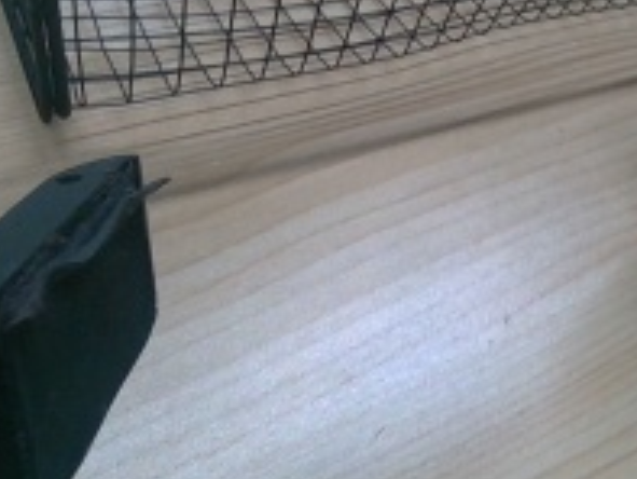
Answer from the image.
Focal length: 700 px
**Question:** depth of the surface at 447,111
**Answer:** 9.2 in

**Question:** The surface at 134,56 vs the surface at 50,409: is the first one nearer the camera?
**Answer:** nope

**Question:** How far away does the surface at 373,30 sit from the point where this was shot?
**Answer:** 9.9 in

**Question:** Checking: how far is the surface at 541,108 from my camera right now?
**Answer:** 9.7 in

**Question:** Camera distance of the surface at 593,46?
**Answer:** 10.8 in

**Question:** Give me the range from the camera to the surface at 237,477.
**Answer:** 6.2 in

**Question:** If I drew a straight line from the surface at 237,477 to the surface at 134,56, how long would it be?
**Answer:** 5.2 in

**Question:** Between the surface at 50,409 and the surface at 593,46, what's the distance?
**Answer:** 10.2 in

